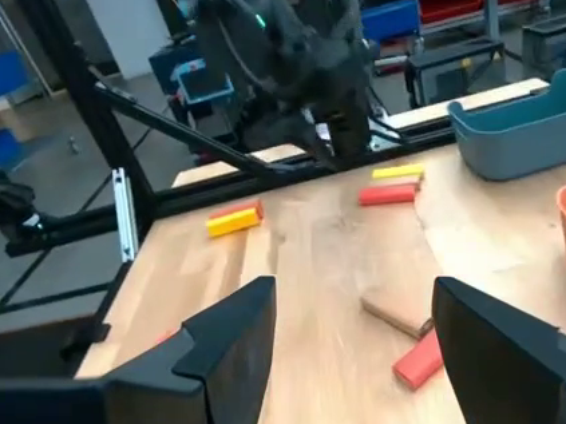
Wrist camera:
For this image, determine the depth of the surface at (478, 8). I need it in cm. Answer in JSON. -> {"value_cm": 351.2}
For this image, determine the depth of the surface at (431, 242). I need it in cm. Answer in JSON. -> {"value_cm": 48.9}
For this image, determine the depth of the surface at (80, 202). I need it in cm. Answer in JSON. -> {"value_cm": 316.8}
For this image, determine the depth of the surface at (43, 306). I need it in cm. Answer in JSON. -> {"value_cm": 223.3}
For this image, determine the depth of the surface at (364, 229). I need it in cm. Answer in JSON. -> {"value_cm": 55.3}
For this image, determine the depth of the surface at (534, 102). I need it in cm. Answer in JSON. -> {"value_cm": 61.4}
